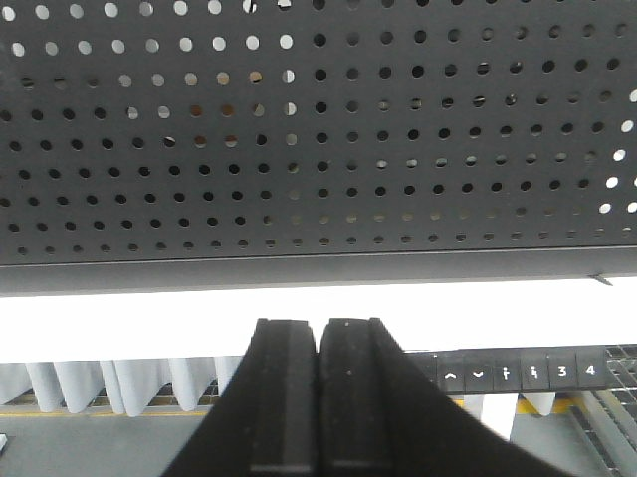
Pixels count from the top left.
Between the keypad @ x=518, y=369 and point x=183, y=450, what's the distance?
Answer:
26cm.
Of point x=457, y=222 and point x=472, y=459, which is a longer way from the camera?
Answer:
Point x=457, y=222.
Work out how far the keypad @ x=518, y=369 is from the camera's viewpoint.
Answer:
29cm.
camera to point x=315, y=450 distance pls
Answer:
7cm.
How much extra depth does point x=105, y=239 have over point x=183, y=450?
Answer:
22cm.
